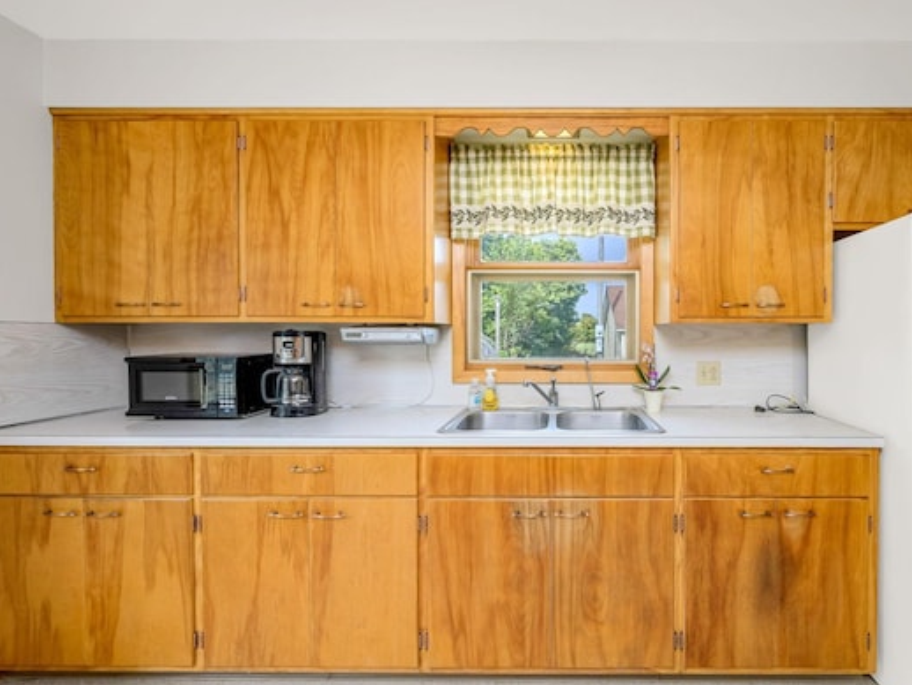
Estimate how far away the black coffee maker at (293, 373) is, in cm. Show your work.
Edge pixels: (293, 329), (293, 417)
Physical size ≈ 36.8 cm
Apparent size = 417 - 329 = 88 px
Focal length ≈ 600 px
Distance from the camera = focal length × physical size / apparent size = 600 × 36.8 / 88 = 250.9 cm
